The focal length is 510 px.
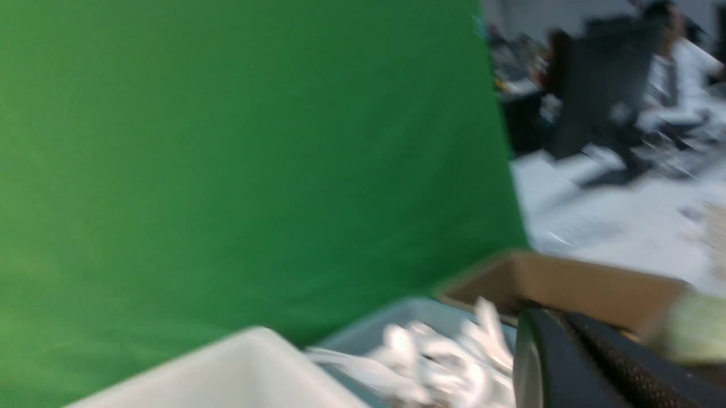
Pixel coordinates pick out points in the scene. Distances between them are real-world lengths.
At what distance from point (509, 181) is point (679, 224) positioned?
1.674ft

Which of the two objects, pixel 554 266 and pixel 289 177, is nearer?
pixel 289 177

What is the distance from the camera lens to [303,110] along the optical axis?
0.685 metres

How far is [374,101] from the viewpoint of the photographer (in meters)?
0.746

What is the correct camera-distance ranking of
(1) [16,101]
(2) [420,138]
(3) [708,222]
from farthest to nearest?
(3) [708,222] → (2) [420,138] → (1) [16,101]

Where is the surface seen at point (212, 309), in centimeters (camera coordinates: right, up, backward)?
(-19.3, -12.6, -65.1)

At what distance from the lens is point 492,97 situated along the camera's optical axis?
877 mm

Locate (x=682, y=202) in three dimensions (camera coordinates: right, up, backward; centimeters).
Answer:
(79.3, 2.1, -128.9)

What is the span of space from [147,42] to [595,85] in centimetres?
123.2

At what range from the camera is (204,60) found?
1.993 ft

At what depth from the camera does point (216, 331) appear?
65.6 cm

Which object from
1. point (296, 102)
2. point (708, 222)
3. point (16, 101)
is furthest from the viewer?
point (708, 222)

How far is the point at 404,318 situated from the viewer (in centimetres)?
78.6

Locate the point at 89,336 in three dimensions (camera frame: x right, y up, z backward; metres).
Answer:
(-0.313, -0.144, -0.585)

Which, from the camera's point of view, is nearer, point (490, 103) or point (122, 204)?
point (122, 204)

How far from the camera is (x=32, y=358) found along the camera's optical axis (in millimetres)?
560

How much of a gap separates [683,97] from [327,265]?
2.525 metres

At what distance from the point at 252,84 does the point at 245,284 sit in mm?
256

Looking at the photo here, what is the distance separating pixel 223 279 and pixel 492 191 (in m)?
0.489

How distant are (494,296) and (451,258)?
4.01 inches

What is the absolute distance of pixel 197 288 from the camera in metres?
0.637

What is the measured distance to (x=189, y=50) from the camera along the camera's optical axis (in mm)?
596

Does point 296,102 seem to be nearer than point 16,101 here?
No
